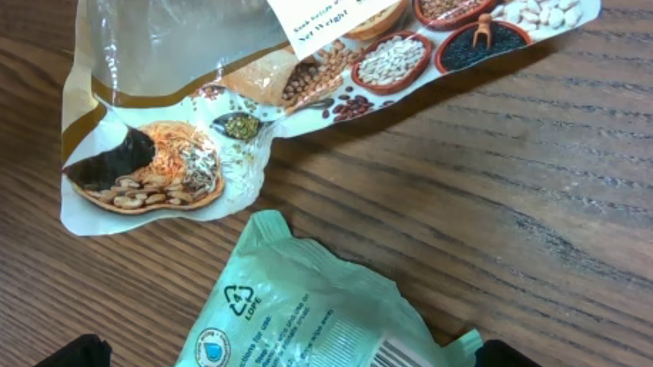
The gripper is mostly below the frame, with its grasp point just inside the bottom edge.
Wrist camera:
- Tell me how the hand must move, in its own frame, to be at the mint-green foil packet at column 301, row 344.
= 0.1 cm left, 2.1 cm down, 2.7 cm forward
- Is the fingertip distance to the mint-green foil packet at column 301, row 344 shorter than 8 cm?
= yes
